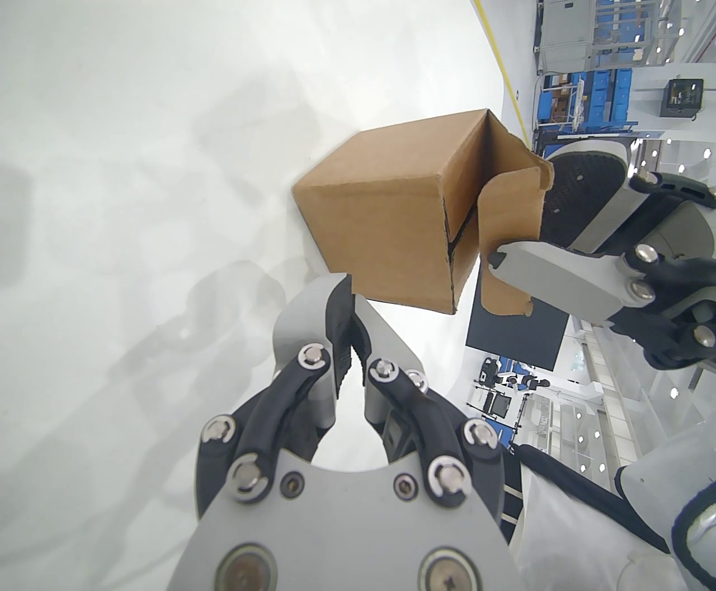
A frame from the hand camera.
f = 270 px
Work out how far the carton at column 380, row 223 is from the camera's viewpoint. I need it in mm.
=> 128 mm
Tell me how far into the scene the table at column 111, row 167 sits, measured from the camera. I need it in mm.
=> 83 mm
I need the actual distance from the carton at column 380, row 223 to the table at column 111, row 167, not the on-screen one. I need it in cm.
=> 10 cm
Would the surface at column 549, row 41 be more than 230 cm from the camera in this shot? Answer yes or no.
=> yes
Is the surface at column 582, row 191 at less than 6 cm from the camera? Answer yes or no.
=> no
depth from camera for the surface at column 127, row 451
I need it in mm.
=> 100 mm
